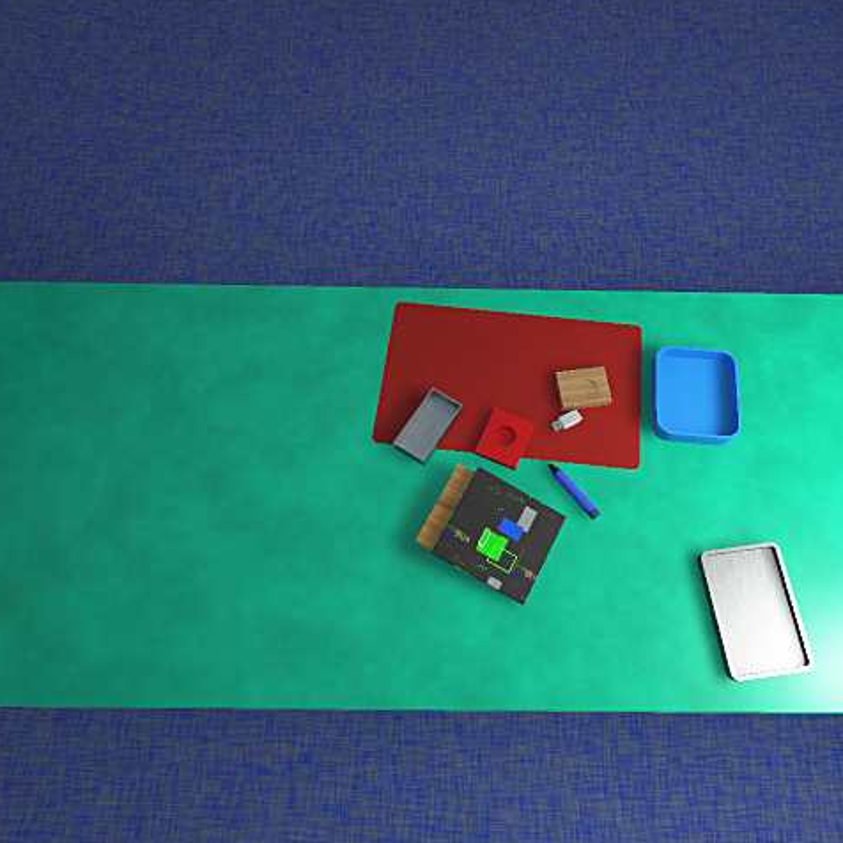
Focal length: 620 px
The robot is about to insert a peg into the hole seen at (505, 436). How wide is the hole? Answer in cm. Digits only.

2.8

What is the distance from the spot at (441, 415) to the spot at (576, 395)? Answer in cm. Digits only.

17.9

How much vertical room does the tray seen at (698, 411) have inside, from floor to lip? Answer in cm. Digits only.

2.1

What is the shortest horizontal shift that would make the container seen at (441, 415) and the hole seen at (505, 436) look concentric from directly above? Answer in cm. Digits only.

9.9

